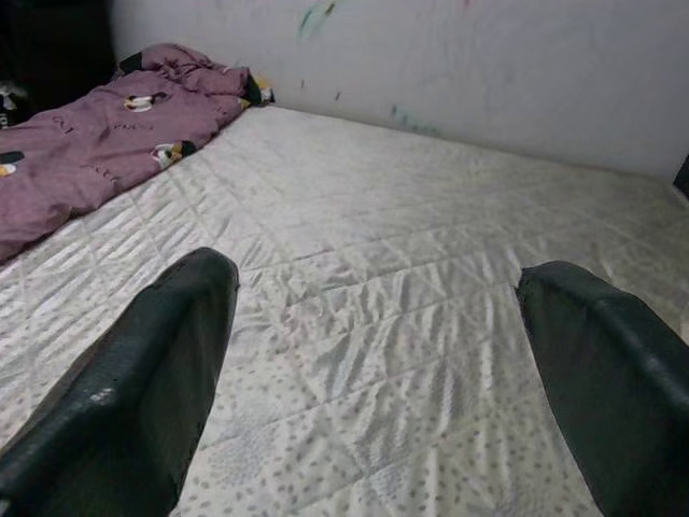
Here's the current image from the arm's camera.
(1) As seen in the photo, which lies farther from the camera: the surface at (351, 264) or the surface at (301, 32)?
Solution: the surface at (301, 32)
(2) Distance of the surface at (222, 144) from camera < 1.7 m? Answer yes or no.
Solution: yes
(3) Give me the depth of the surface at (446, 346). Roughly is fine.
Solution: about 0.65 m
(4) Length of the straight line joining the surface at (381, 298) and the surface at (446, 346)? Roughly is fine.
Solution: about 0.13 m
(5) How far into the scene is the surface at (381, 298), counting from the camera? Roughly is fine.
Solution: about 0.72 m
